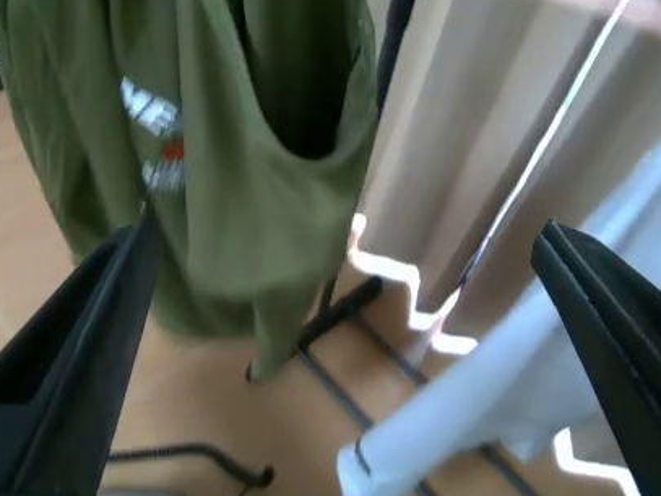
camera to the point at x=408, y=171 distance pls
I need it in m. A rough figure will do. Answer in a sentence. I'd say 1.04 meters.
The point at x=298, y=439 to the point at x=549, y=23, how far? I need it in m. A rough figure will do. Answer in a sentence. That's roughly 0.82 meters.
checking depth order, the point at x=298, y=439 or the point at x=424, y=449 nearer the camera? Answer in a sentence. I'd say the point at x=424, y=449.
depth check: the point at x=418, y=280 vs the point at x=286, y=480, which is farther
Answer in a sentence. It would be the point at x=418, y=280.
